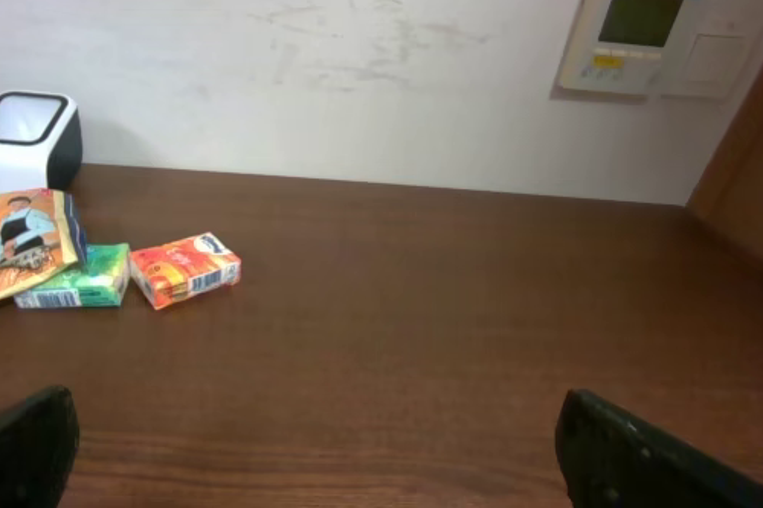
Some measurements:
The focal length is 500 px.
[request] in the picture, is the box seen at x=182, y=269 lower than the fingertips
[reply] No
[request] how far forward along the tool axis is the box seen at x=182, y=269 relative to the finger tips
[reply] About 26.7 cm
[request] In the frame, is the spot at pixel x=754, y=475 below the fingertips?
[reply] Yes
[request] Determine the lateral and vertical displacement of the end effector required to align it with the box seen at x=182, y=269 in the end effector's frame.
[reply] Left by 10.5 cm, then down by 11.6 cm
